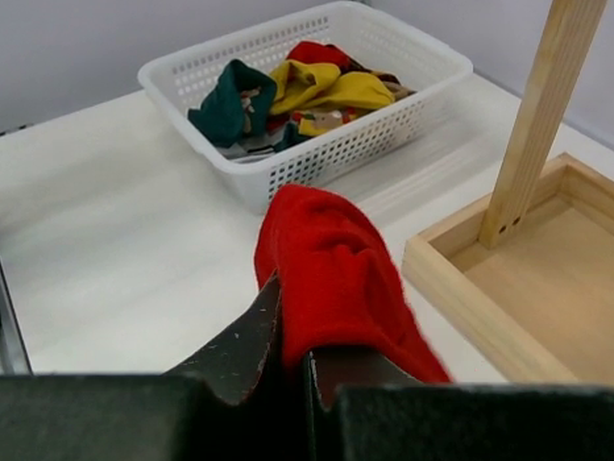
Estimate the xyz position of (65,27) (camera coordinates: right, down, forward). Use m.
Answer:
(-0.357, -0.301, 0.743)

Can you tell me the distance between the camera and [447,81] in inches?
23.16

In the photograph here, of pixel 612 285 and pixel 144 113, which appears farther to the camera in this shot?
pixel 144 113

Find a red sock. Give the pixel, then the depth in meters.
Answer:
(326, 269), 0.112 meters

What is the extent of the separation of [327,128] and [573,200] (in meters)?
0.289

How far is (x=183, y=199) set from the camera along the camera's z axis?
61.4 cm

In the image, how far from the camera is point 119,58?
2.671 ft

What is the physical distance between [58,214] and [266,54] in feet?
1.129

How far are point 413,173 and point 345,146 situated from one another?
0.374 feet

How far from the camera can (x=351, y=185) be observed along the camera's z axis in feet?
2.050

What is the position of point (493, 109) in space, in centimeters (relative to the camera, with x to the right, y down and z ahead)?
(26.7, -17.3, 73.0)

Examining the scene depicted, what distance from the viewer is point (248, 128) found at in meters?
0.623

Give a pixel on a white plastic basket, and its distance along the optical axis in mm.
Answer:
[200, 84], 676 mm

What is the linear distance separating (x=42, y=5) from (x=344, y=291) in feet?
2.586

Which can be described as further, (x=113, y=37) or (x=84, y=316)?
(x=113, y=37)

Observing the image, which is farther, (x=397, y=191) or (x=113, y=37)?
(x=113, y=37)

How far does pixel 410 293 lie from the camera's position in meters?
0.512

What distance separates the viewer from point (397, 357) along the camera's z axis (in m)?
0.095

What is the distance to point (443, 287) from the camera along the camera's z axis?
18.58 inches
